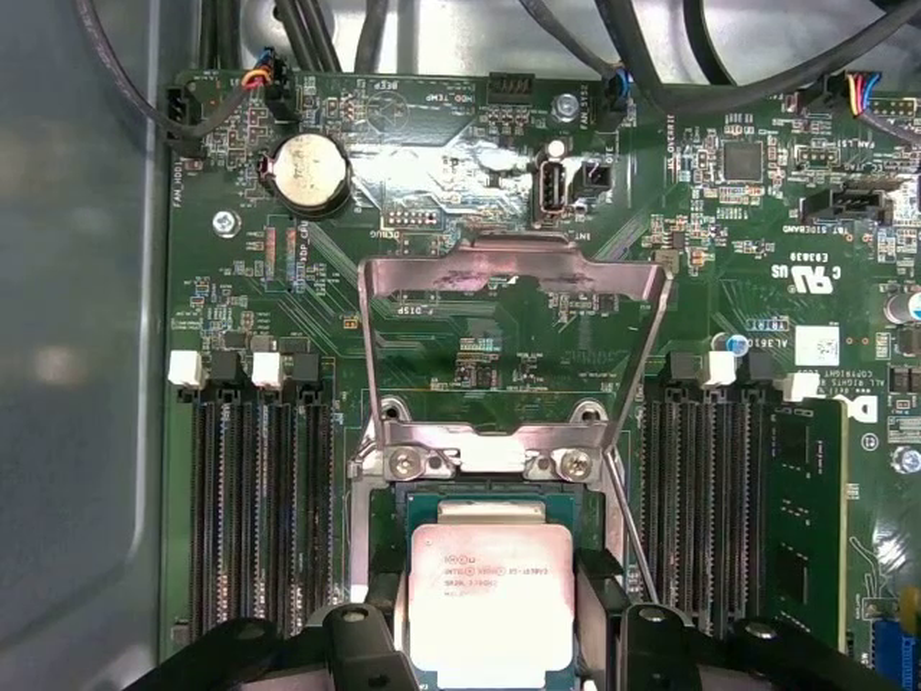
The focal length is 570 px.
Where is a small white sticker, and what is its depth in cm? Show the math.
Location: (816, 344)
Endpoints: (795, 346), (838, 346)
Span in the image = 838 − 795 = 43 px
Physical span ≈ 1.3 cm
Distance = focal length × physical span / span in the image = 570 × 1.3 / 43 = 17.2 cm
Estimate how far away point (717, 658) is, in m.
0.099
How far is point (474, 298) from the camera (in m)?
0.159
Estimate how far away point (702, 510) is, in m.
0.160
